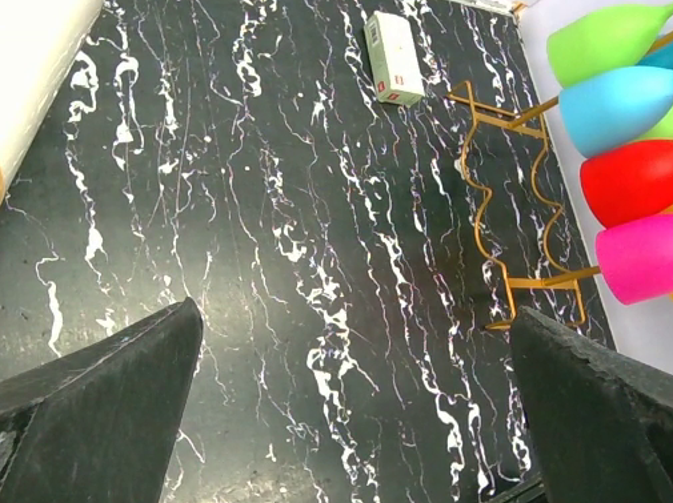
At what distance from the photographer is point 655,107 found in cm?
49.1

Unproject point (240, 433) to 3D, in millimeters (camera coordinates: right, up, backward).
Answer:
(-85, -163, -472)

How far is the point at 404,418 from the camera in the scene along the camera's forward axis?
1.854 feet

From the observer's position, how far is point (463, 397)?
614 millimetres

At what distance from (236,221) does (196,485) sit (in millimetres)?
241

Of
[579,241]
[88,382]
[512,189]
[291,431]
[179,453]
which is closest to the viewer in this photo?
[88,382]

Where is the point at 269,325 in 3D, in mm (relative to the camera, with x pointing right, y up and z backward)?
(-64, -72, -514)

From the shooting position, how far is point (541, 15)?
3.023 ft

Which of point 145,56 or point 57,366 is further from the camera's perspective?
point 145,56

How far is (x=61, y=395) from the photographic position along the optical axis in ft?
0.27

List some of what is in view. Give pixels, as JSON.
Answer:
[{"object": "wine glass rack", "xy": [548, 278]}]

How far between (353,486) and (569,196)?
23.28 inches

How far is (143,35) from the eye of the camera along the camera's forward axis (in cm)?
52.6

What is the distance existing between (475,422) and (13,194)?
1.727 ft

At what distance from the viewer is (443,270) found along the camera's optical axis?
25.65 inches

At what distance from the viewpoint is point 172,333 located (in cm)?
12.9

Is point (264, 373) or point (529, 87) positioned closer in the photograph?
point (264, 373)

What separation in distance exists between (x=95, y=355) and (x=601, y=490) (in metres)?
0.10
